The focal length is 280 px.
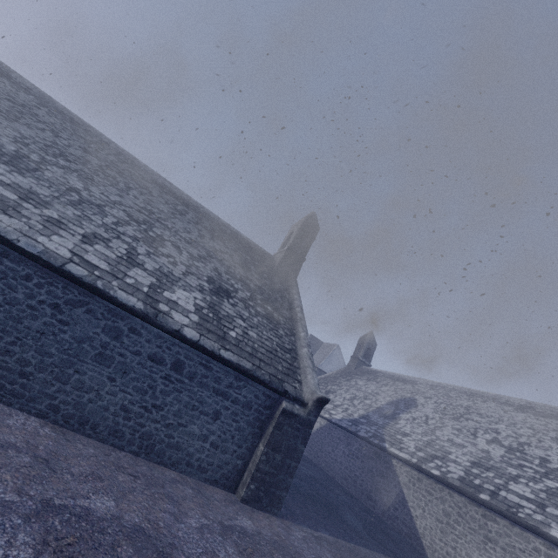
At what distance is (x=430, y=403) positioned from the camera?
18.9m

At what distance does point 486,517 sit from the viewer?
10508 millimetres

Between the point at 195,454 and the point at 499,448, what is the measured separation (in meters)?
14.5

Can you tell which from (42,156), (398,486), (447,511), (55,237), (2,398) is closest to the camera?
(2,398)

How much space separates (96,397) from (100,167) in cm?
866

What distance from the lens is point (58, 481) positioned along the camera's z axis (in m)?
4.43

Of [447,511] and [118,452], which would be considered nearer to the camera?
[118,452]

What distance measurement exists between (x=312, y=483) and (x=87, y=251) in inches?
528

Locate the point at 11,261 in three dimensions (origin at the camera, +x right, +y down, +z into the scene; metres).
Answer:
(-5.85, -0.39, 6.11)

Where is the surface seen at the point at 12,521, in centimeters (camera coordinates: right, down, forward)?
(-321, 293, 337)

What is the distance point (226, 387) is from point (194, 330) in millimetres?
1785

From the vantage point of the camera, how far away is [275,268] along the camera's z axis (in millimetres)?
14719

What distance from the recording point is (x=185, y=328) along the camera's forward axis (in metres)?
7.43

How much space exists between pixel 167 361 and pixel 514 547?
43.3 ft

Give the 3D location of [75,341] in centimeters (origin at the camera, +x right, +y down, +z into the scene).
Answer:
(-466, 143, 639)

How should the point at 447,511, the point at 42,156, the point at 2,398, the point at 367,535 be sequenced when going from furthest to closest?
the point at 447,511, the point at 367,535, the point at 42,156, the point at 2,398

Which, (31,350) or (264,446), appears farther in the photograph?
(264,446)

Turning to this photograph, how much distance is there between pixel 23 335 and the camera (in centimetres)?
602

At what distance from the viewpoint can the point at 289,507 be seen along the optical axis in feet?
27.9

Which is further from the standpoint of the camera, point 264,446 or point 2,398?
point 264,446

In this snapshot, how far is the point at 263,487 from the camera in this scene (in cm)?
736

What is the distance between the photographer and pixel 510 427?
48.5ft

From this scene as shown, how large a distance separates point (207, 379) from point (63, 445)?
3.13 metres
